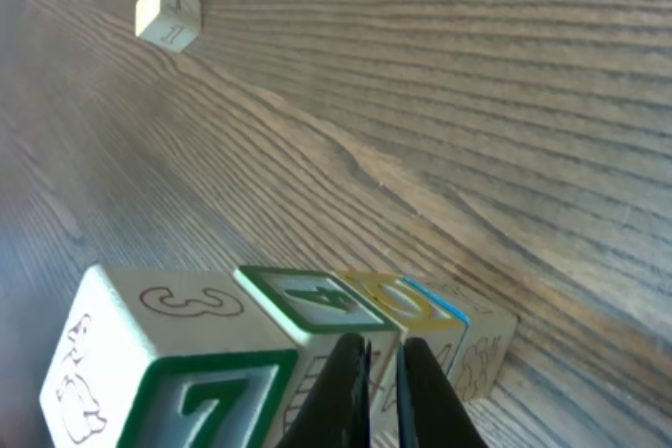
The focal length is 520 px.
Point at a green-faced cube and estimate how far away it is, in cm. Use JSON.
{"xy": [173, 364], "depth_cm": 7.8}
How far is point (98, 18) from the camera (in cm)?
48.8
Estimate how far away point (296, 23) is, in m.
0.279
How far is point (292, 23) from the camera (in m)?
0.282
